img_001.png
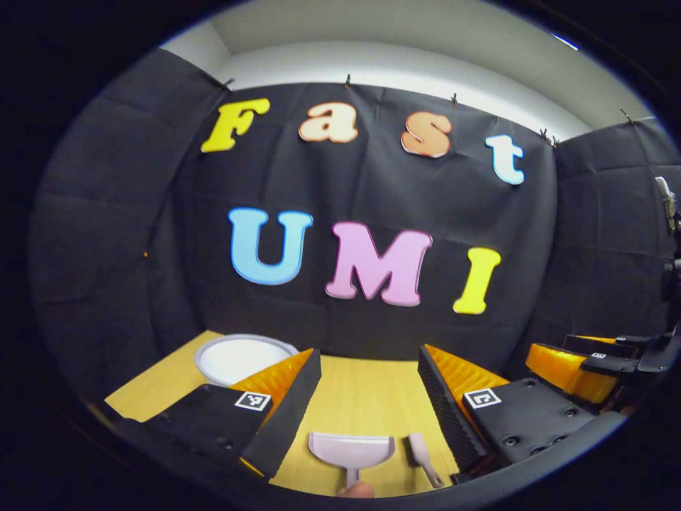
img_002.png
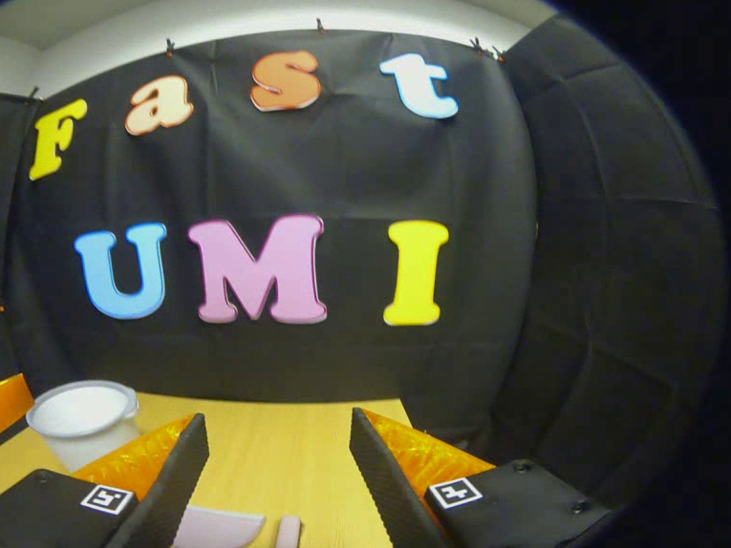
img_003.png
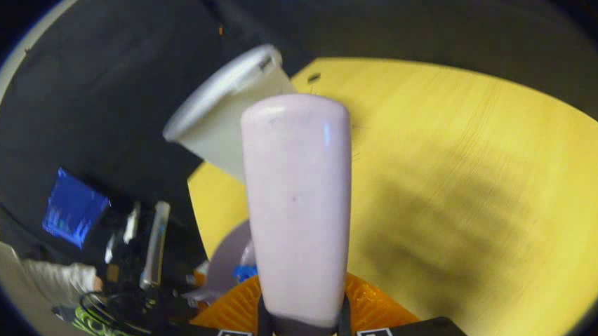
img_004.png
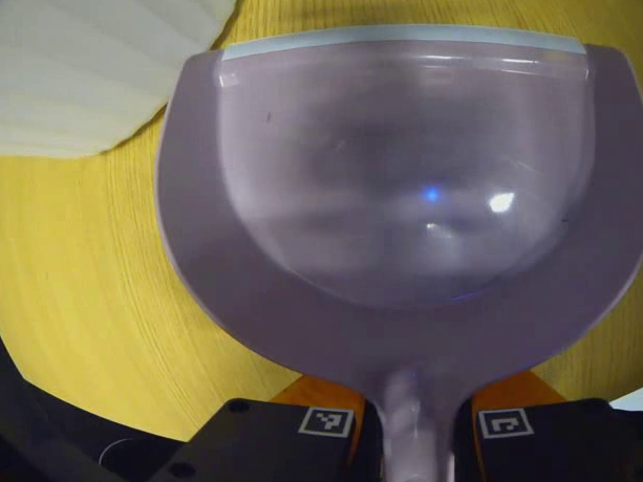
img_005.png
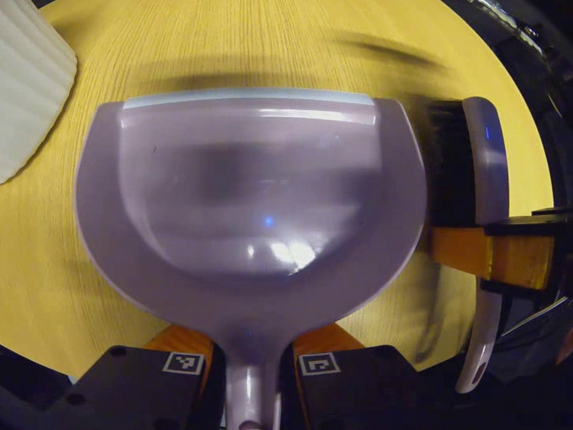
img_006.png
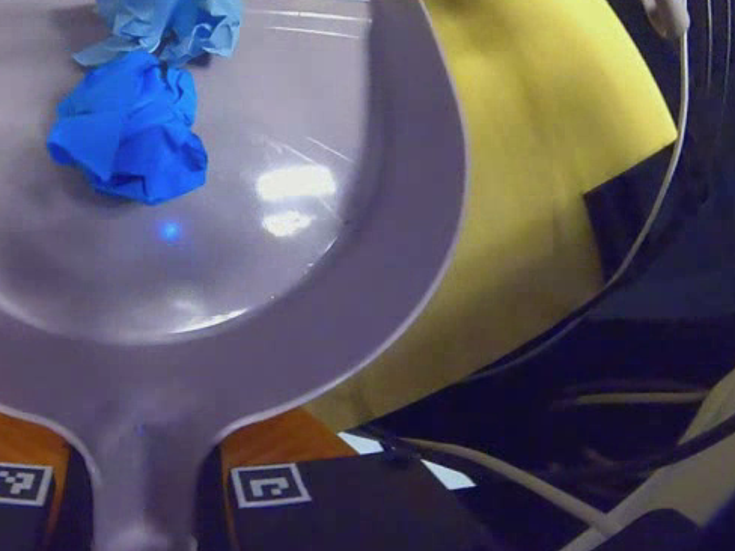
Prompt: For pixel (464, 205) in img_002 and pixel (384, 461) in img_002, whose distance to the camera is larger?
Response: pixel (464, 205) in img_002

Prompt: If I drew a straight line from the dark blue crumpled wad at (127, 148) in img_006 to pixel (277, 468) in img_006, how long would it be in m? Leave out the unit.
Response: 0.098

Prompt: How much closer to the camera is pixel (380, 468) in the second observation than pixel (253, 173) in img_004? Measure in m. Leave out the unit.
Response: 0.051

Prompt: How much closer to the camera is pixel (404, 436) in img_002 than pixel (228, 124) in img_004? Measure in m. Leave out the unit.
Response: 0.035

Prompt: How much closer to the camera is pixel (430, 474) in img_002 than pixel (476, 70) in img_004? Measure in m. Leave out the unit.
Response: 0.028

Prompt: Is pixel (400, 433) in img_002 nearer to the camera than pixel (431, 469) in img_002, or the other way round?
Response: pixel (431, 469) in img_002

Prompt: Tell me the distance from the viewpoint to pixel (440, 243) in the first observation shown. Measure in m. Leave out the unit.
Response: 0.571

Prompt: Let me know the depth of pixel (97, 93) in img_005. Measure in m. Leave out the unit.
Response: 0.132

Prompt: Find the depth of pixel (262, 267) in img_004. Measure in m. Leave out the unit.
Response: 0.146

